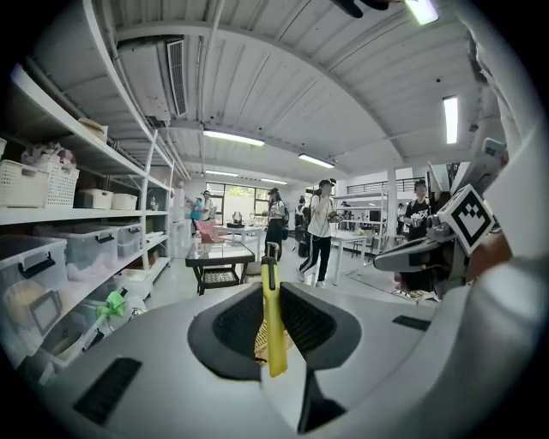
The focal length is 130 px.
Q: how far away is the spot at <386, 163> from the camera in this shot
Measure in meters. Return JSON.
A: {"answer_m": 3.08}
Q: Say the depth of the spot at <347, 129>. Measure in meters. Return JSON.
A: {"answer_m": 2.17}
Q: Please estimate how far the spot at <178, 207> lies from the spot at <325, 279>. Measure in meters. Return JSON.
A: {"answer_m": 4.80}
Q: Need to know if the spot at <178, 207> is further from the camera than the spot at <325, 279>. Return JSON.
A: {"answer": true}
Q: In terms of depth, which comes first from the camera: the spot at <297, 193> or the spot at <241, 259>? Return JSON.
A: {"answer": "spot at <241, 259>"}
Q: Let me know the depth of the spot at <367, 133>. Measure in meters. Return JSON.
A: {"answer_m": 2.09}
